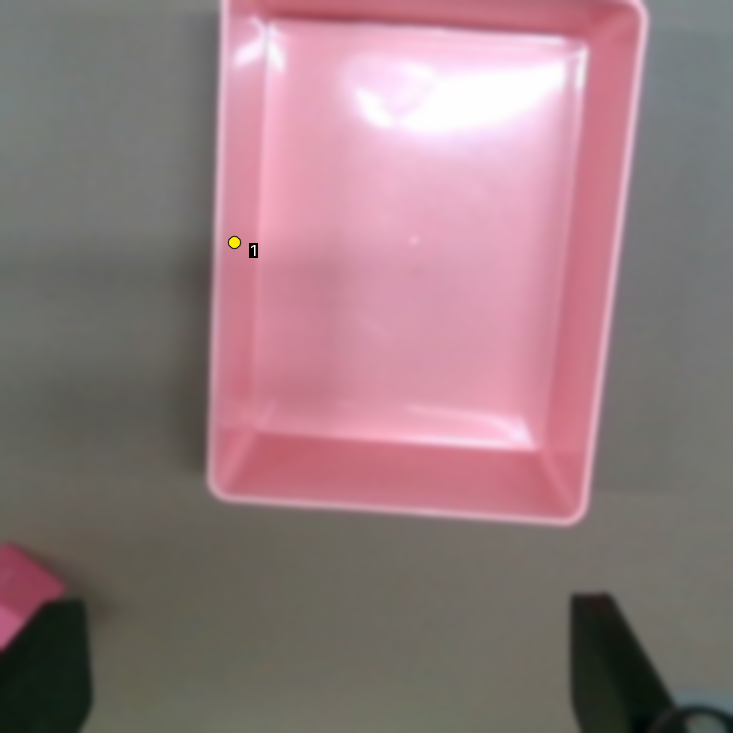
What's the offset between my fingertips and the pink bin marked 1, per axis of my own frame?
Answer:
Shift 8.4 cm to the left, 5.9 cm up and 38.4 cm forward.
